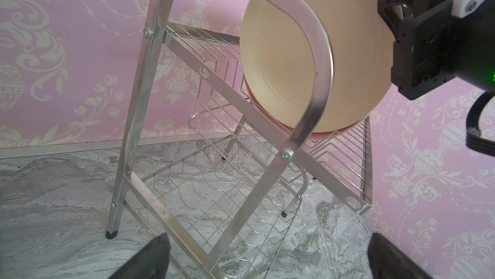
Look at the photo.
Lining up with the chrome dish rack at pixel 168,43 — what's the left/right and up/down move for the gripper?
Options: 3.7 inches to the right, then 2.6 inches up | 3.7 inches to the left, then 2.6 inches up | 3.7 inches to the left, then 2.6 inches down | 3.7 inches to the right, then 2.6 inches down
3.7 inches to the left, then 2.6 inches up

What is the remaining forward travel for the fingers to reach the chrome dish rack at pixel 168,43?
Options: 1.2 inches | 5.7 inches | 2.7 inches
5.7 inches

